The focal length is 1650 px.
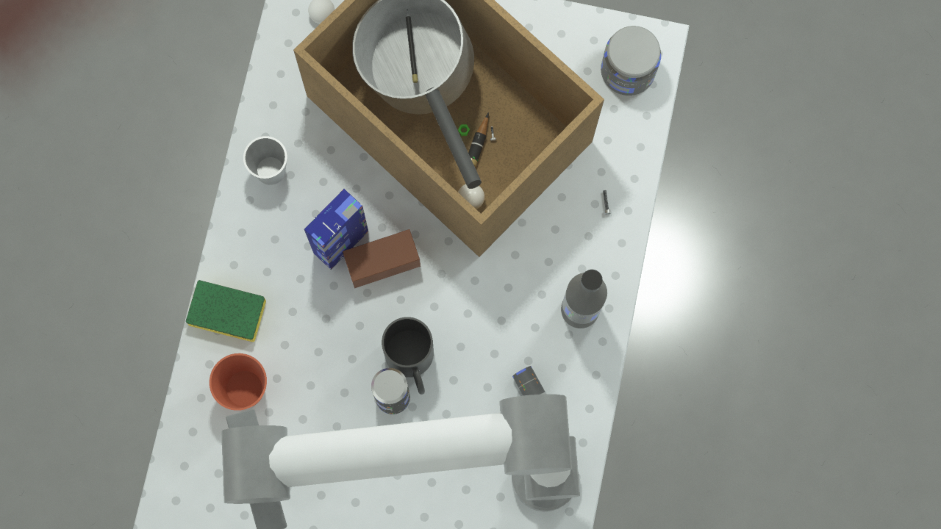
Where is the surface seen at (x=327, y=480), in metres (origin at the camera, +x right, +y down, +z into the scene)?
(-0.164, 0.249, 1.890)

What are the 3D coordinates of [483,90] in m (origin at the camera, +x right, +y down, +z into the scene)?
(0.021, -0.277, 2.624)

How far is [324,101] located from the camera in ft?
8.339

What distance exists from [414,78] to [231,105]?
0.978 meters

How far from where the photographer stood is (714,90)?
3399 mm

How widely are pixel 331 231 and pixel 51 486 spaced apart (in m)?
1.129

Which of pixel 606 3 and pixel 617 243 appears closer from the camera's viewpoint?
pixel 617 243

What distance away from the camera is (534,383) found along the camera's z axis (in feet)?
8.192

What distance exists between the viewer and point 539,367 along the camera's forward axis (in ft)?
8.314

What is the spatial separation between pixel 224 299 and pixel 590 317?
0.561 m

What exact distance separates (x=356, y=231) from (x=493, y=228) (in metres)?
0.212

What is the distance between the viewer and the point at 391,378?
94.25 inches

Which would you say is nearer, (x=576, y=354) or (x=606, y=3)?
(x=576, y=354)

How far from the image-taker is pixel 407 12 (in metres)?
2.534

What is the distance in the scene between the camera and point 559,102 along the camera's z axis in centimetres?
253.9

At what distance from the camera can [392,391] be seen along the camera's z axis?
2.390m

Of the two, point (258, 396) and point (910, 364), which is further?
point (910, 364)

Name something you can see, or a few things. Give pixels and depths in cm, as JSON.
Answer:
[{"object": "pen", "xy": [411, 48], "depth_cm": 251.2}, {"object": "sponge", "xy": [226, 311], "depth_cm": 252.0}]
